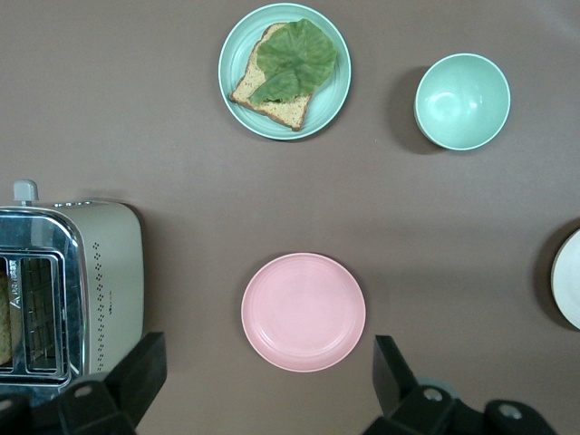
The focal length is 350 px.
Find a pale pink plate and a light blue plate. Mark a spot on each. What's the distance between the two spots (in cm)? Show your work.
Pale pink plate: at (303, 304), depth ≈ 58.0 cm
Light blue plate: at (327, 101), depth ≈ 54.0 cm
Difference across the image ≈ 32.2 cm
Depth difference = 58.0 - 54.0 = 4.0 cm
Distance = √(difference across the image² + depth difference²) = √(32.2² + 4.0²) = 32.4 cm
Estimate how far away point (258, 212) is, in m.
0.569
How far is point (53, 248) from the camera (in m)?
0.397
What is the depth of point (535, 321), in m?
0.582
